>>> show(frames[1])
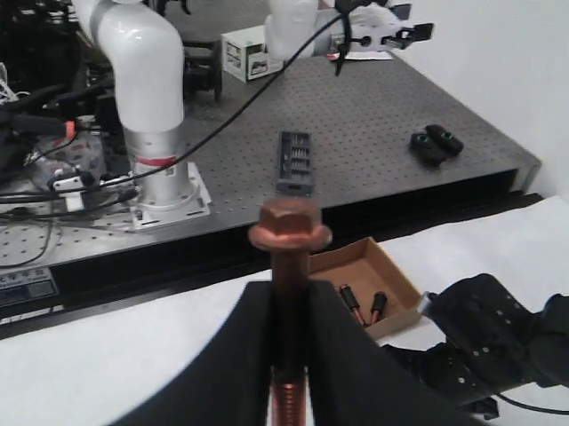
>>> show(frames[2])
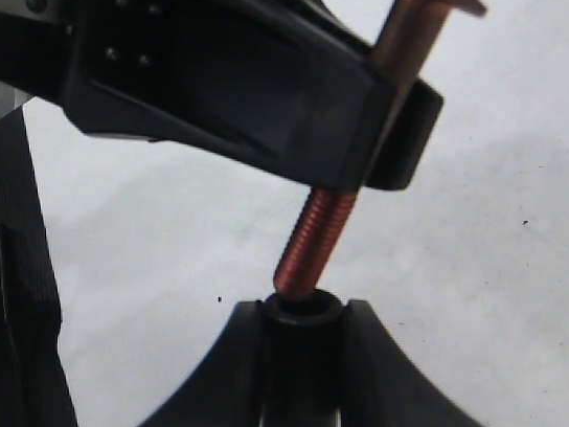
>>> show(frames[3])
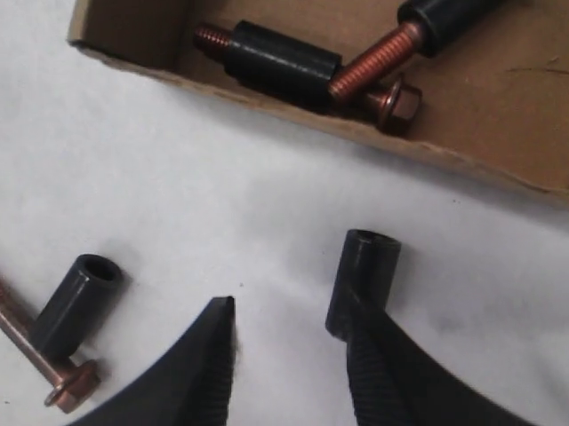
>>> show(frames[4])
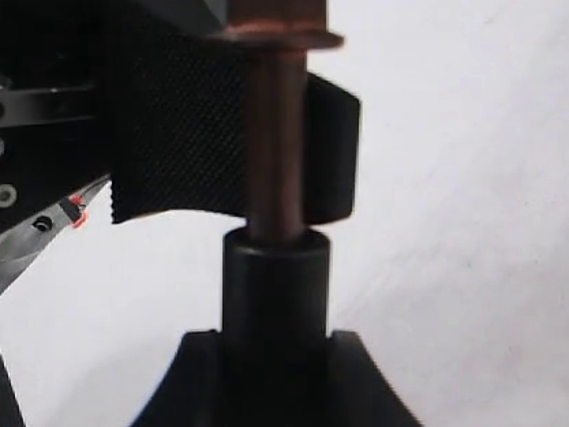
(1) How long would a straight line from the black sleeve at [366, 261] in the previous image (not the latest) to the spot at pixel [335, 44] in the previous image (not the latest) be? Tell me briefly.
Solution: I get 7.6 centimetres.
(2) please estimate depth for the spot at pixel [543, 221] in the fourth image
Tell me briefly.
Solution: Estimated at 36.2 centimetres.
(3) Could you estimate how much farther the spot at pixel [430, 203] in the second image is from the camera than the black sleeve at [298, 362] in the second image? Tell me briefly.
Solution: The spot at pixel [430, 203] in the second image sits 22.3 centimetres further back.
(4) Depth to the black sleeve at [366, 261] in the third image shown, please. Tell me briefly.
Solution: Roughly 14.6 centimetres.
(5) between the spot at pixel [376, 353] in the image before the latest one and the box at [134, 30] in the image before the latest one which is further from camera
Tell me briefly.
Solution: The box at [134, 30] in the image before the latest one sits farther back.
